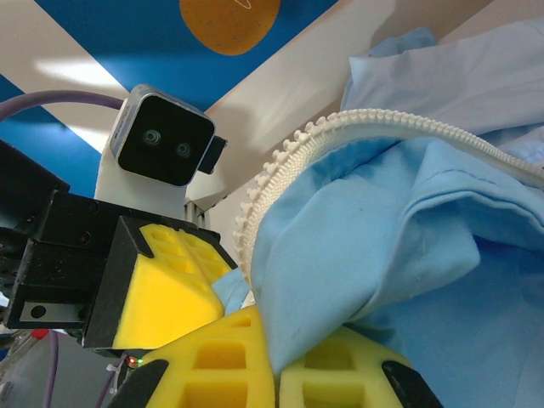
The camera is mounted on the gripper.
how far the spot at (438, 213) from the spot at (59, 389)
In inches, please. Use a full sentence. The segment joining the spot at (438, 213) and the spot at (59, 389) has a length of 24.5 inches.
Which has the larger distance to the camera, the spot at (228, 348) or the spot at (163, 334)? Use a full sentence. In terms of distance to the camera, between the spot at (228, 348) and the spot at (163, 334) the larger belongs to the spot at (163, 334).
Does the spot at (178, 275) sit beyond the 3 inches mark from the camera? Yes or no? Yes.
